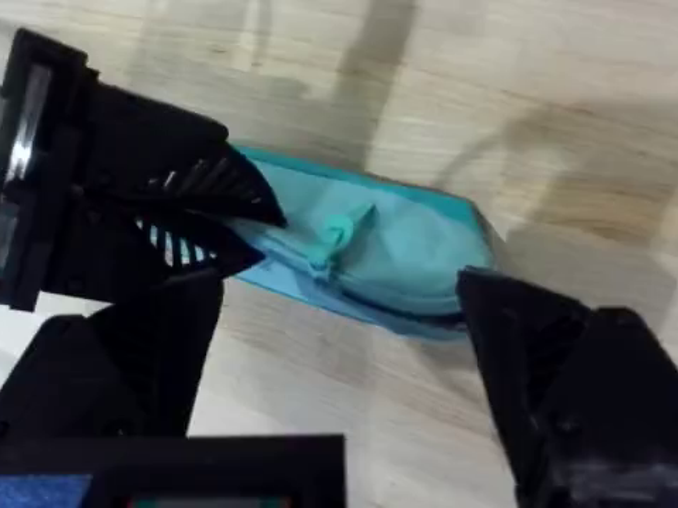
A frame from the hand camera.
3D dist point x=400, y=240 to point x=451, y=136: 87 millimeters
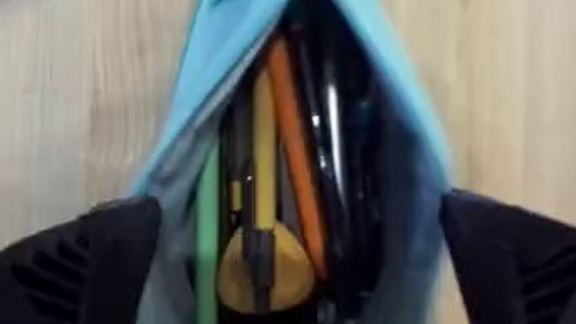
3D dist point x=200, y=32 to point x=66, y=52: 82 millimeters
